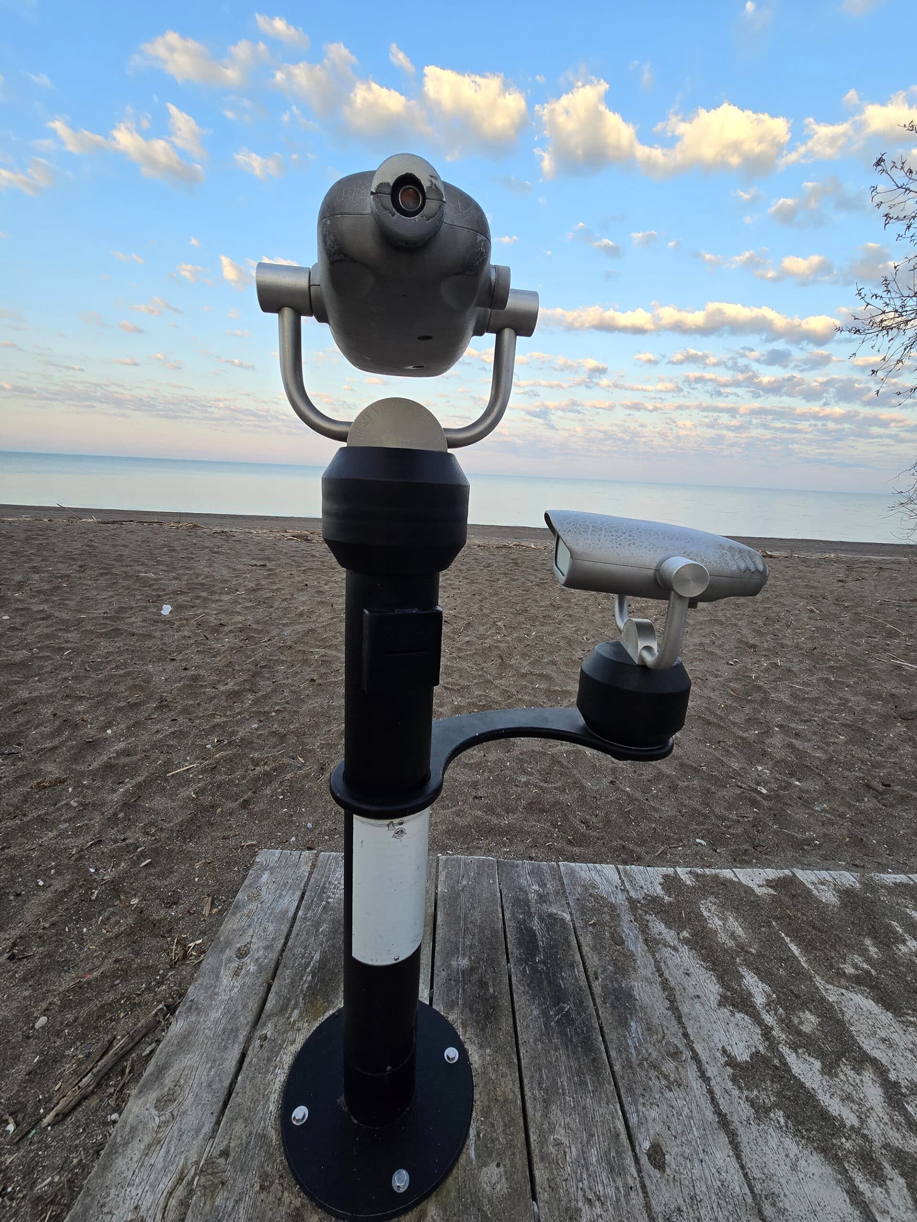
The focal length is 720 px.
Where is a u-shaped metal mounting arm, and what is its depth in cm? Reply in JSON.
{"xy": [456, 437], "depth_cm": 116.5}
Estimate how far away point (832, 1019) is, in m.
1.691
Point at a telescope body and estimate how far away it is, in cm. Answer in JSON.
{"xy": [404, 273], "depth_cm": 90.5}
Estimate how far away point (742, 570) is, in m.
1.234
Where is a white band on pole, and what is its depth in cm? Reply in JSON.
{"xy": [389, 886], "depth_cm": 120.3}
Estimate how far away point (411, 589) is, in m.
1.086
